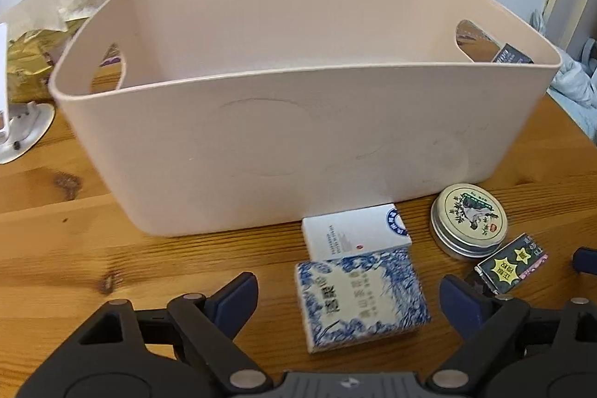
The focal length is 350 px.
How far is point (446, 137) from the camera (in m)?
0.182
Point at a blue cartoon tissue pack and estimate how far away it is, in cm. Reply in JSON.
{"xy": [353, 299], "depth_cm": 16.9}
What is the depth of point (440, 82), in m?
0.144
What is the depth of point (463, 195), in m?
0.226
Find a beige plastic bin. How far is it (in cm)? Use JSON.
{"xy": [291, 89], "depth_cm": 12.5}
